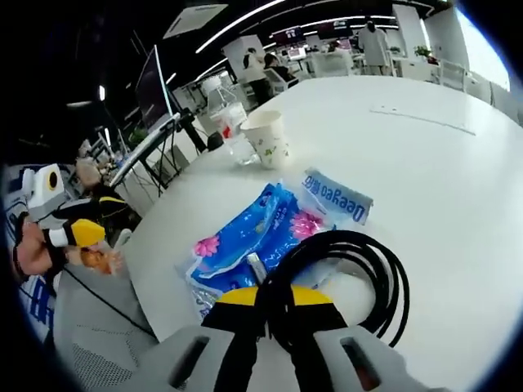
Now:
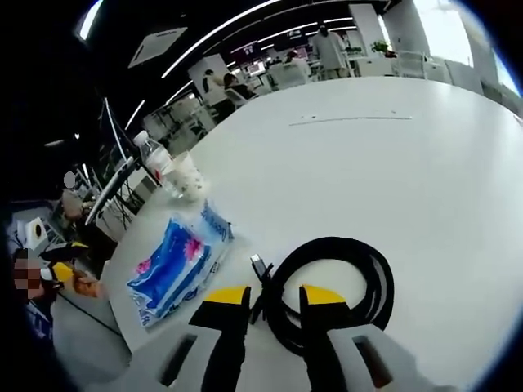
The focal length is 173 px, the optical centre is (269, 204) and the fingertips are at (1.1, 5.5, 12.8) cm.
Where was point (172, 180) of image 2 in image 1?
[255, 138]
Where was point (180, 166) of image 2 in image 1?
[271, 124]
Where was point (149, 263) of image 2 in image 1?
[216, 238]
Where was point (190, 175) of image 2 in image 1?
[282, 138]
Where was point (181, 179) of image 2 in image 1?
[270, 139]
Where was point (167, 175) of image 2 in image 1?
[250, 131]
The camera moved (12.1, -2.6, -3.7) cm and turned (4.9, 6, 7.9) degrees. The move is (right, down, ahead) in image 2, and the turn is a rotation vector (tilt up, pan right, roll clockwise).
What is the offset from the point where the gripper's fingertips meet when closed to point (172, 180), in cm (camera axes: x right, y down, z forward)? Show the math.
Same point in image 1: (255, 138)
Lens distortion: too large to triangulate
Depth ≈ 27.5 cm
Right of the camera ≈ -17.7 cm
Down from the camera ≈ -4.4 cm
Offset = (right, down, depth) - fingertips = (-17.7, -4.4, 27.5) - (1.1, 5.5, 12.8) = (-18.8, -9.9, 14.7) cm
Between the fingers? no
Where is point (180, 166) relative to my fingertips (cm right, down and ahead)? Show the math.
Same point in image 1: (271, 124)
Lens distortion: too large to triangulate
Depth ≈ 26.2 cm
Right of the camera ≈ -15.3 cm
Down from the camera ≈ -6.6 cm
Offset = (right, down, depth) - fingertips = (-15.3, -6.6, 26.2) - (1.1, 5.5, 12.8) = (-16.4, -12.1, 13.4) cm
Between the fingers? no
